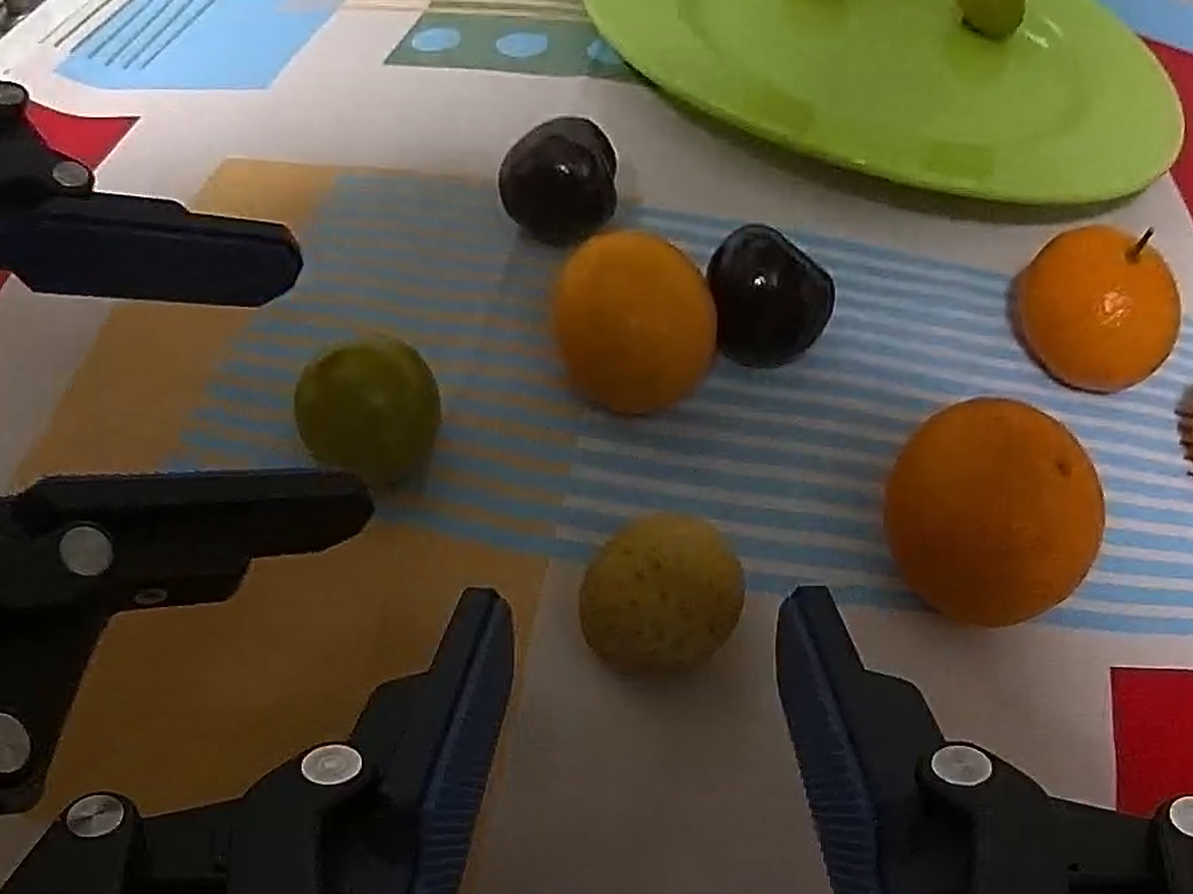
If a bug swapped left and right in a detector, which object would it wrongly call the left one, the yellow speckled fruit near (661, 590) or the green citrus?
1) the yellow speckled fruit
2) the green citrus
1
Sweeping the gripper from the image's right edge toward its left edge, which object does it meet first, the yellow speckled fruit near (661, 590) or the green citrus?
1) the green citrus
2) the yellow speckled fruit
2
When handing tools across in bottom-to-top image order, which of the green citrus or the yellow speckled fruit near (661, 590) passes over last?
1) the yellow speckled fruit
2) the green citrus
2
